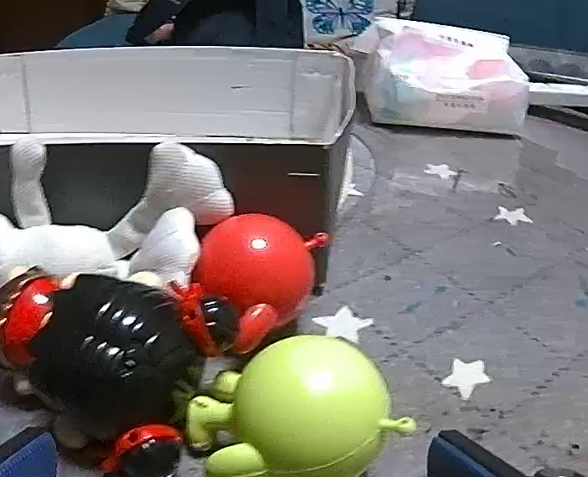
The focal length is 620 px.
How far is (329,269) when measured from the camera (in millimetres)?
312

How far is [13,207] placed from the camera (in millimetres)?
283

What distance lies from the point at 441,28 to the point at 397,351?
31.7cm

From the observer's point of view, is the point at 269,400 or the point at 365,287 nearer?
the point at 269,400

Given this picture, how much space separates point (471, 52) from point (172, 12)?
40.08 inches

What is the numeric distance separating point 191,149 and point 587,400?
19.8cm

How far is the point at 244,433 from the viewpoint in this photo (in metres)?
0.178

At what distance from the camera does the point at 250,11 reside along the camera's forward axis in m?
1.431

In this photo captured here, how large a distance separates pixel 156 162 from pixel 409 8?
5.802 feet

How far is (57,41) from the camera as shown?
243.7cm

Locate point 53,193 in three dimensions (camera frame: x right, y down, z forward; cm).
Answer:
(-11.2, -2.2, 27.6)

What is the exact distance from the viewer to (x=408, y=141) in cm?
46.6

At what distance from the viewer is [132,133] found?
46.7 cm

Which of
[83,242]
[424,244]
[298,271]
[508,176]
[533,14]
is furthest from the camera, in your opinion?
[533,14]

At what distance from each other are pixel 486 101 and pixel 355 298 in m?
0.252

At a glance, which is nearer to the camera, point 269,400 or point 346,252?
point 269,400

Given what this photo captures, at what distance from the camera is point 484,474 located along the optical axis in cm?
10.3

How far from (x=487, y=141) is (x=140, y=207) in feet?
1.024

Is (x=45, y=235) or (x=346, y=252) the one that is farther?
(x=346, y=252)

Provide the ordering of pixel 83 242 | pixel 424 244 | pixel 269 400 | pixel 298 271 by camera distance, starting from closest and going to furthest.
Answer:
pixel 269 400
pixel 298 271
pixel 83 242
pixel 424 244

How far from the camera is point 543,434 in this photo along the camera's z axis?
0.710 feet

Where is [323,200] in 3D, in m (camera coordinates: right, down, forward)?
(0.013, -0.017, 0.270)

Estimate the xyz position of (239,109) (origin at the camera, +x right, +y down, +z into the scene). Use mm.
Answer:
(-39, -95, 449)
